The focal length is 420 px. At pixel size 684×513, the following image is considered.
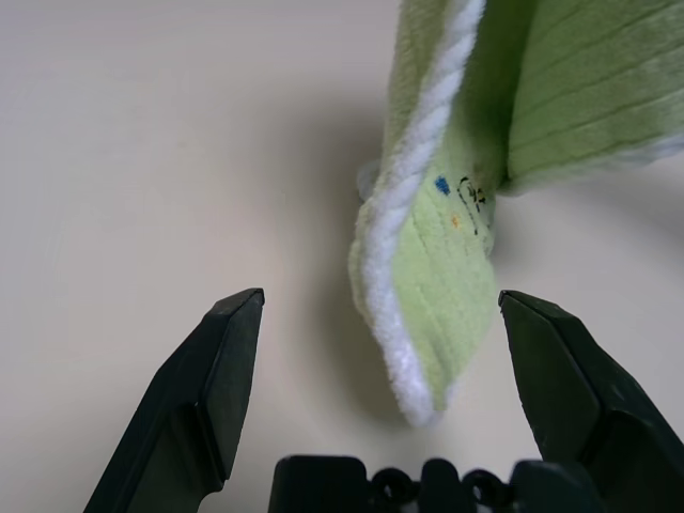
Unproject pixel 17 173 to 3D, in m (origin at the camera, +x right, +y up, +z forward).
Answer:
(-0.202, 0.054, 0.259)

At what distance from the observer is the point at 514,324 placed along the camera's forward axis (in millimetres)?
111

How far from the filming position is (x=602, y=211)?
13.96 inches

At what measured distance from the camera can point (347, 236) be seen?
10.56 inches

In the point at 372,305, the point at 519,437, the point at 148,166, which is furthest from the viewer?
the point at 148,166

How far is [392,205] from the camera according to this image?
131mm

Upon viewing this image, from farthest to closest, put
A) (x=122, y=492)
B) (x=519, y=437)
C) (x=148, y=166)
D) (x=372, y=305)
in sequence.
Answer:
(x=148, y=166) → (x=519, y=437) → (x=372, y=305) → (x=122, y=492)

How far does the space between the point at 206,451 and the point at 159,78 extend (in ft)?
1.267

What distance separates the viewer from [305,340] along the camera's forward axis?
206mm

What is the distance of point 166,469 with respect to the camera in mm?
71

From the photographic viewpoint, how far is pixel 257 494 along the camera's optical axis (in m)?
0.156

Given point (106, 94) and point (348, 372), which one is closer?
point (348, 372)

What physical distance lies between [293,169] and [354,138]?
7.5cm

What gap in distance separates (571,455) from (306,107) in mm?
366

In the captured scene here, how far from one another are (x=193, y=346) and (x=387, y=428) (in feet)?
0.391

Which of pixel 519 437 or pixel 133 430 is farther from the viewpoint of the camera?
pixel 519 437

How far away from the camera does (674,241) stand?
346 mm

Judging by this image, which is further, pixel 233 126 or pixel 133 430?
pixel 233 126

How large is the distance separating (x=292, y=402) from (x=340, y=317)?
0.177ft

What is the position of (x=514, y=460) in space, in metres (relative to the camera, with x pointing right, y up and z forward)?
(0.076, -0.088, 0.184)

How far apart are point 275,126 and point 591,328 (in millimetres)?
278

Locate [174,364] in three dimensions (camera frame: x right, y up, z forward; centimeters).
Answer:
(-3.4, -2.1, 8.4)

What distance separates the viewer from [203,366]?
8.4cm
